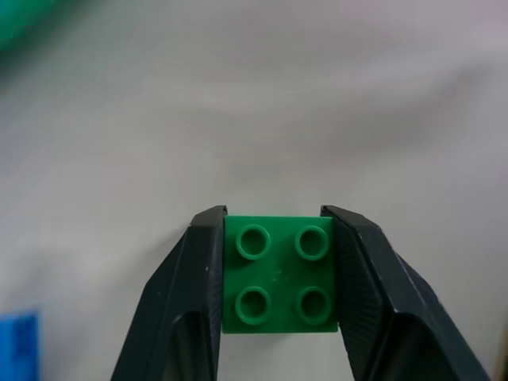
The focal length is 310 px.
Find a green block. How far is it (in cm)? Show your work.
Position in the image: (279, 275)
Edge pixels: (279, 217), (279, 332)
Span in the image = 332 - 217 = 115 px
Real span ~ 3.0 cm
Distance from the camera = focal length * real span / span in the image = 310 * 3.0 / 115 = 8.1 cm
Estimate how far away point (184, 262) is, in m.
0.069
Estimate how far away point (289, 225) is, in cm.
8.6
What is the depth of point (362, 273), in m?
0.067
